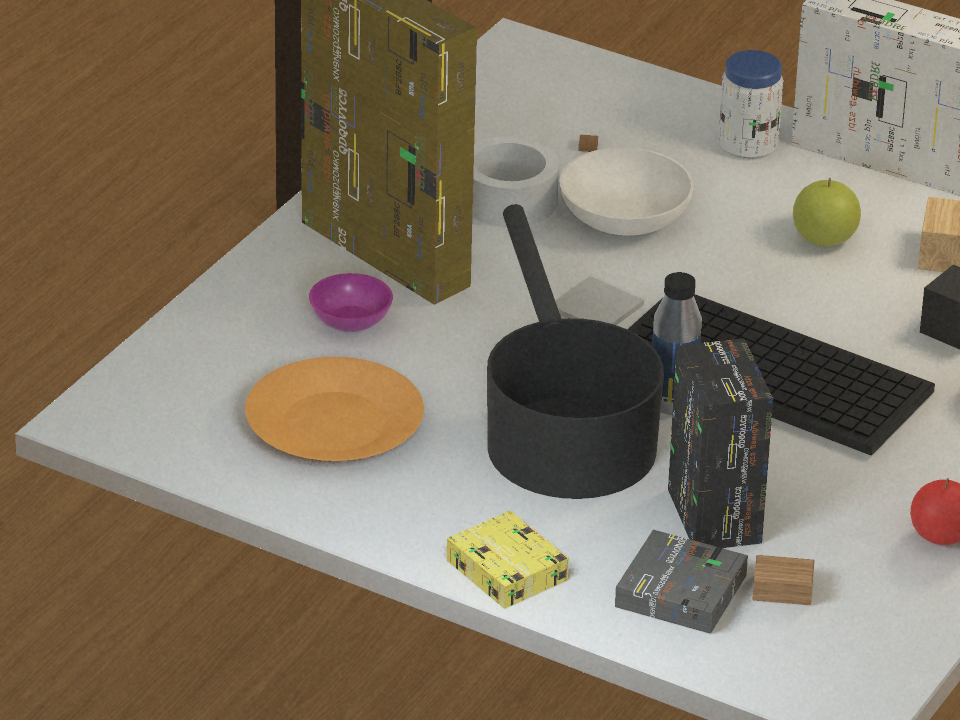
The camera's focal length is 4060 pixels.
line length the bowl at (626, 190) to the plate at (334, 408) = 1.6 ft
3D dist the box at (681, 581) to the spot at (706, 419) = 0.5 ft
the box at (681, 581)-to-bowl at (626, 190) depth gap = 1.9 ft
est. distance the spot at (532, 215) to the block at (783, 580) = 2.2 ft
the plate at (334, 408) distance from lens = 13.1 ft
